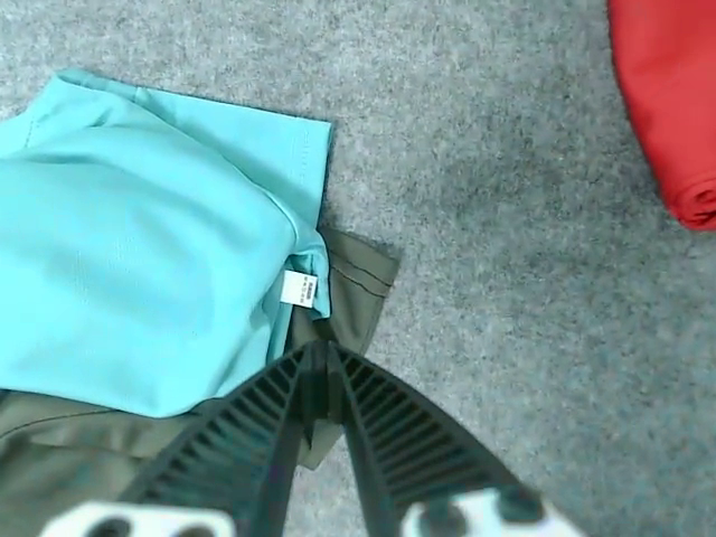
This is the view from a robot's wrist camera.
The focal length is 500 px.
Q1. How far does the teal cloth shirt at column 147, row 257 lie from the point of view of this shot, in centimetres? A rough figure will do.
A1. ~18 cm

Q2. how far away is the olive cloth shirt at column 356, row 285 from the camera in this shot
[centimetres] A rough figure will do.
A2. ~21 cm

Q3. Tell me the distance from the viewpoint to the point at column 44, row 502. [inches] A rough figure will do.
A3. ~7 in

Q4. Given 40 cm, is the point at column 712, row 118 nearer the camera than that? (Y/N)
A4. Y

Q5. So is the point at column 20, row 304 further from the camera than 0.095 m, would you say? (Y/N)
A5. Y

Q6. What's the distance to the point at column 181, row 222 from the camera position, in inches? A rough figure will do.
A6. ~8 in

